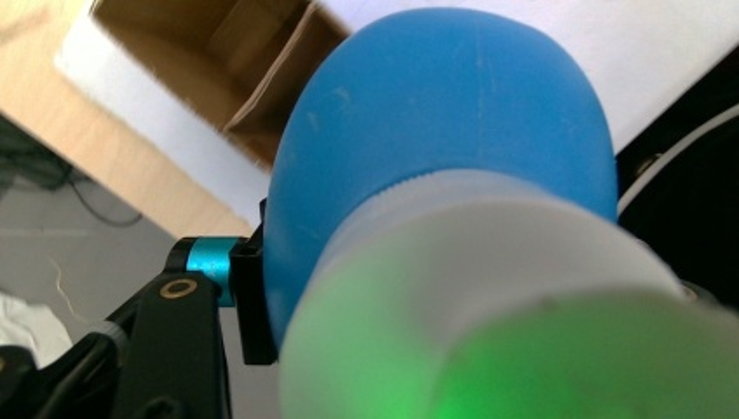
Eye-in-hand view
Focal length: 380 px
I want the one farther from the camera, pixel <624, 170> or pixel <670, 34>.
pixel <624, 170>
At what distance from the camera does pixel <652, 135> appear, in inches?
~16.8 inches
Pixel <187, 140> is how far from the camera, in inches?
~15.7 inches
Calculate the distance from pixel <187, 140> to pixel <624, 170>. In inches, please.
~19.4 inches
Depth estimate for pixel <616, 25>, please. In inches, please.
~14.3 inches
